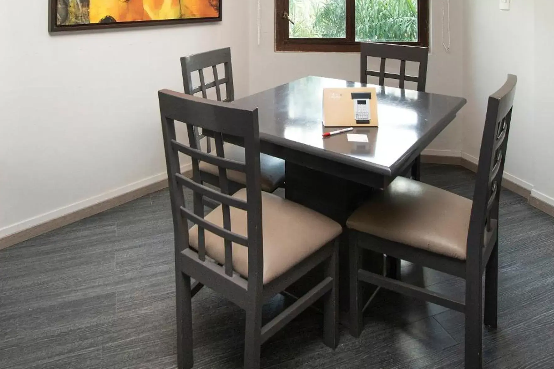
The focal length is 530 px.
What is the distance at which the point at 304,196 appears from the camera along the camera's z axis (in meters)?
2.13

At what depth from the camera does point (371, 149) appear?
1.73 m

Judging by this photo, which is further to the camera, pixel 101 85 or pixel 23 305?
pixel 101 85

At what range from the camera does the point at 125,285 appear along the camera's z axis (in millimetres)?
2411

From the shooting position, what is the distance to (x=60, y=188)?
9.85 ft

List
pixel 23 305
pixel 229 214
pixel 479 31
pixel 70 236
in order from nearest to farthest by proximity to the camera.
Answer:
pixel 229 214
pixel 23 305
pixel 70 236
pixel 479 31

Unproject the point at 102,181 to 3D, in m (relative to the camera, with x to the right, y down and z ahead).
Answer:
(-1.08, -0.02, 3.25)

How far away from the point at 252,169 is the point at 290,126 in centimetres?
59

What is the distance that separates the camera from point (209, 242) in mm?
1739

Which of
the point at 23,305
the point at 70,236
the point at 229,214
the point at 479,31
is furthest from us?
the point at 479,31

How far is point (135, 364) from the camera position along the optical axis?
190 centimetres

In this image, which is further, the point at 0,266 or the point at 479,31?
the point at 479,31

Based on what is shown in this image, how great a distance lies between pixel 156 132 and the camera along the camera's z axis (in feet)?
11.6

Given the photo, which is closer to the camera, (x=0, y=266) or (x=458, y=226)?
(x=458, y=226)

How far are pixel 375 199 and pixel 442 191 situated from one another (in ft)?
0.92

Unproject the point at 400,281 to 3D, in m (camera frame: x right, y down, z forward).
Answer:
(0.48, 0.38, 2.12)

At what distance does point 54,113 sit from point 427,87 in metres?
2.71

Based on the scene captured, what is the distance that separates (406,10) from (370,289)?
99.3 inches

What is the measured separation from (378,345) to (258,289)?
66 centimetres

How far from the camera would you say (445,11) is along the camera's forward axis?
3.93 metres

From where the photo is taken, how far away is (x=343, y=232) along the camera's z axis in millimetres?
2083

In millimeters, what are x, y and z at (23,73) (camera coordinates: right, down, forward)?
(-1333, -584, 2707)

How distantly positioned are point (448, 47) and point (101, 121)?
2.61 m
